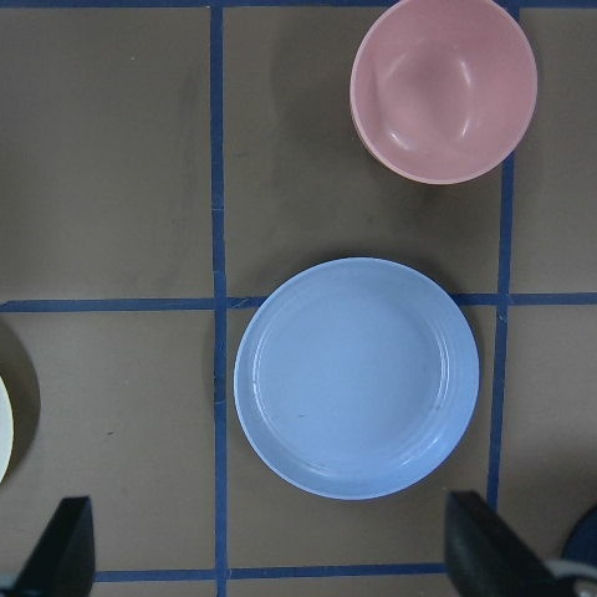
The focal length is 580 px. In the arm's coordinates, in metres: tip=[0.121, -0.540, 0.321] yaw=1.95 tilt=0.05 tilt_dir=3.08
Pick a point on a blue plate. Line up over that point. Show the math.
Blue plate: at (357, 377)
Where the gripper would land: (231, 346)
Error right in the picture ≈ 0.107 m
Error up in the picture ≈ -0.029 m
Picture right, in the arm's axes = (cos(yaw), sin(yaw)) = (cos(1.95), sin(1.95)) = (-0.370, 0.929)
Picture up, in the arm's axes = (-sin(yaw), cos(yaw)) = (-0.929, -0.370)
Move = error right · picture right + error up · picture up = 0.107 · (-0.370, 0.929) + (-0.029) · (-0.929, -0.370) = (-0.013, 0.110) m
New position = tip + move = (0.121, -0.540) + (-0.013, 0.110) = (0.108, -0.430) m
Distance to move = √((-0.013)² + 0.110²) = 0.111 m
Lined up to begin with (within 0.02 m)? 0.111 ≥ 0.02, so no
